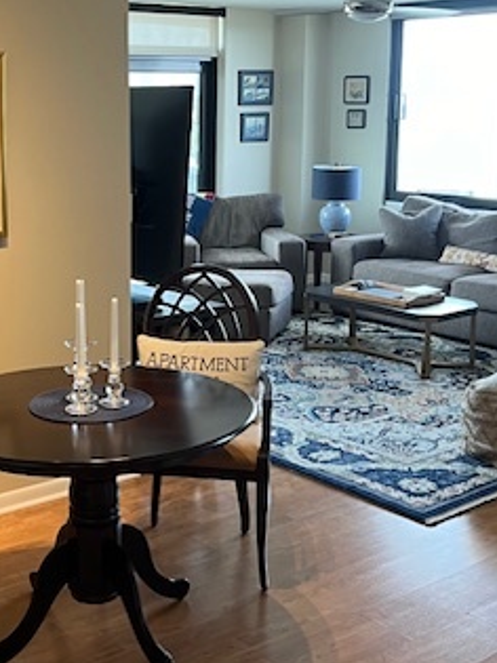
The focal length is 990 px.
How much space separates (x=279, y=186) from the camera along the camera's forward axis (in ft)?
29.7

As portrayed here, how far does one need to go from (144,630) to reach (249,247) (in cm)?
525

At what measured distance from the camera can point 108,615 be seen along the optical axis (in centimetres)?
320

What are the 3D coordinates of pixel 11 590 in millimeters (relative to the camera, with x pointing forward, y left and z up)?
(3319, 803, -877)

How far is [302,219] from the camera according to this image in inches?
356

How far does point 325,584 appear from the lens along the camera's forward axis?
3467mm

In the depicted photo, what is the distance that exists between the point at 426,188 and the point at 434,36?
4.07ft

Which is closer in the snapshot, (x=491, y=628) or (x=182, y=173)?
(x=491, y=628)

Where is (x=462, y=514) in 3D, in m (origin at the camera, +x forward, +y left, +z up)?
(4.11, -0.86, -0.74)

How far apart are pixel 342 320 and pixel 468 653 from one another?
464 cm

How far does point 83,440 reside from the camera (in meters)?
2.64

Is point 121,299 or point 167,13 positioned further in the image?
point 167,13

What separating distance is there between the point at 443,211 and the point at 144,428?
5.46 metres

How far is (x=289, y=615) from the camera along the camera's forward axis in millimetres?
3248

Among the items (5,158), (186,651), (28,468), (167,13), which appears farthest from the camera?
(167,13)

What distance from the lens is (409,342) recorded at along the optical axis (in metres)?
6.94

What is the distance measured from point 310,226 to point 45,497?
5442 mm

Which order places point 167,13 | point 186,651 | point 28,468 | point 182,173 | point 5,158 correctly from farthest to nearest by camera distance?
1. point 167,13
2. point 182,173
3. point 5,158
4. point 186,651
5. point 28,468

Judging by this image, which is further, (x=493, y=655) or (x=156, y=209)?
(x=156, y=209)

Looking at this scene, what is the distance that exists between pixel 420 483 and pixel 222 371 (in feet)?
4.06

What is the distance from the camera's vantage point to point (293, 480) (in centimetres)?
439

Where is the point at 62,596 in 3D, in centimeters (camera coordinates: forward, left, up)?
(332, 63, -89)

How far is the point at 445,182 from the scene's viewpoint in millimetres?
8318
